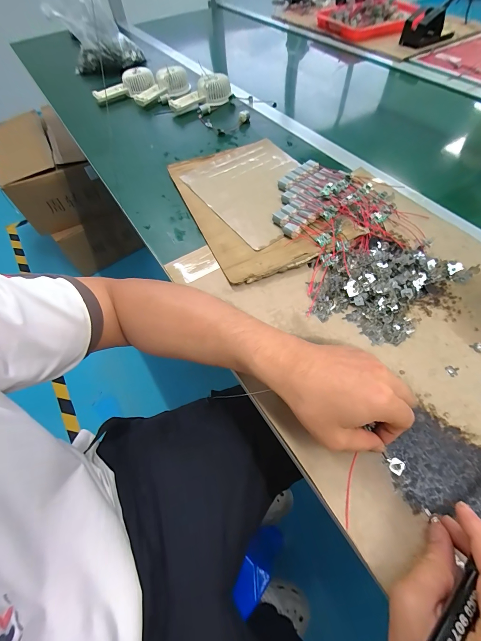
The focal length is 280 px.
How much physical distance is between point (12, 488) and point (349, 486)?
11.64 inches

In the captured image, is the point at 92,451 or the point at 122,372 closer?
the point at 92,451

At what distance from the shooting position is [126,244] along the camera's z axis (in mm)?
1404

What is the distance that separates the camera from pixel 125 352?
1.19m

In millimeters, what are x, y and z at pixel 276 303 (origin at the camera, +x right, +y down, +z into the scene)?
(49, -22, 380)

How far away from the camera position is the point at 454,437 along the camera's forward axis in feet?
0.93

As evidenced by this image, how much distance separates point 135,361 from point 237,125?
95.0 centimetres

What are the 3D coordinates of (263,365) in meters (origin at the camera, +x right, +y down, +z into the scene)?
(0.021, 0.041, 0.257)

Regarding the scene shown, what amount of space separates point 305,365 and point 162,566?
29.7 cm

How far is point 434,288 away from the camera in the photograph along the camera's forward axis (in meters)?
0.38

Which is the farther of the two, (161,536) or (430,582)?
(161,536)

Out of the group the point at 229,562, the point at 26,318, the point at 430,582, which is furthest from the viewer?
the point at 229,562

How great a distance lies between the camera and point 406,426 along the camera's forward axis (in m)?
0.24

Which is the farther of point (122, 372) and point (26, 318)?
point (122, 372)

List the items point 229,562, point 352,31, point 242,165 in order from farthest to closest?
point 352,31
point 242,165
point 229,562

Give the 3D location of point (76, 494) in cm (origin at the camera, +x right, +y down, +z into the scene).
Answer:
(-16.7, 17.7, 28.6)

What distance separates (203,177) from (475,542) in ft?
1.95

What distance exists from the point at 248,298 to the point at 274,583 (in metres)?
0.72

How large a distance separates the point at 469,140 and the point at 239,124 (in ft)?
4.39

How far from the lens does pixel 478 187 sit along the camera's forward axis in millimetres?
1335

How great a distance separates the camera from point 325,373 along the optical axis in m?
0.24

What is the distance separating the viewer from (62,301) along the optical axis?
0.29 metres

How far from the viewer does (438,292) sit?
0.38 metres
